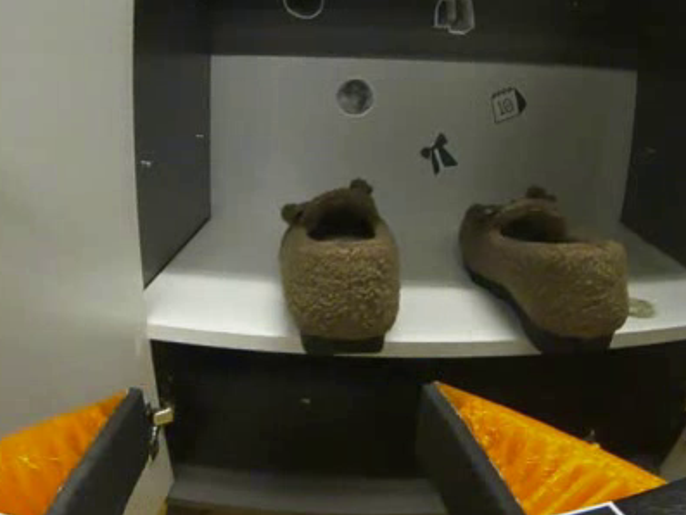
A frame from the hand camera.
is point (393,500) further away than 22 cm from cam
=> yes
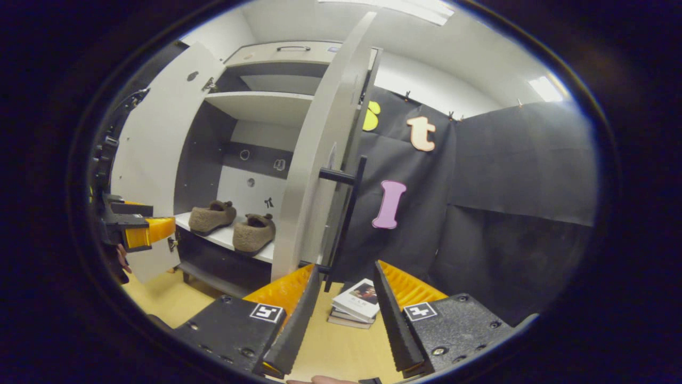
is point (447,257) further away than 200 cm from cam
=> no
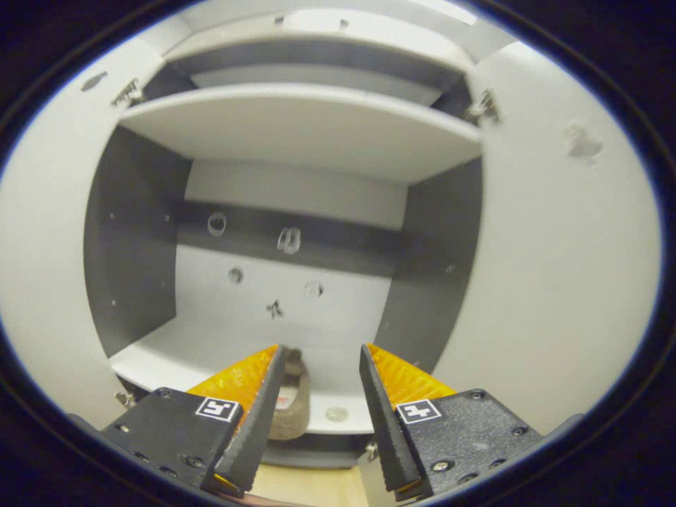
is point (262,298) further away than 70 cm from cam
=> no
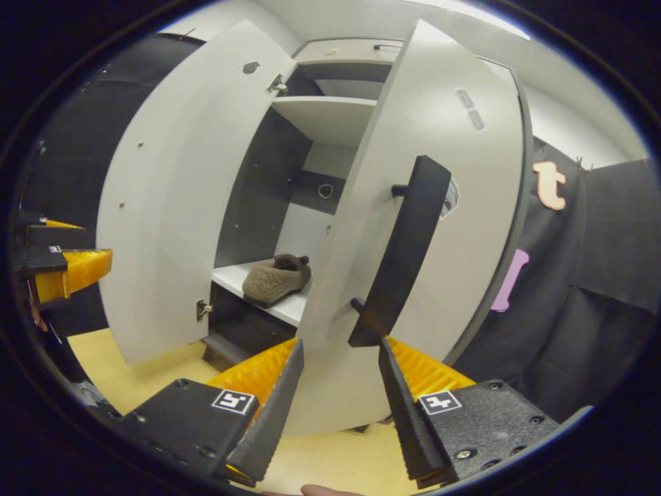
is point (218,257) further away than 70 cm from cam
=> no
